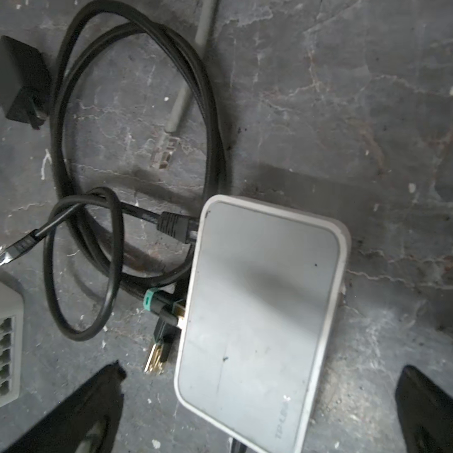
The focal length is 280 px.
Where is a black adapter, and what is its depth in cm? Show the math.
Position in the image: (18, 69)
Opposite edges: (7, 118), (34, 47)
Size in the image = sqrt((34 - 7)^2 + (118 - 47)^2) = 76 px
Physical size ≈ 5.9 cm
Distance from the camera = focal length * physical size / size in the image = 280 * 5.9 / 76 = 21.7 cm
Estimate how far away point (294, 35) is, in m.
0.136
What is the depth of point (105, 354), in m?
0.212
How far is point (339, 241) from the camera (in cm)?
11.0
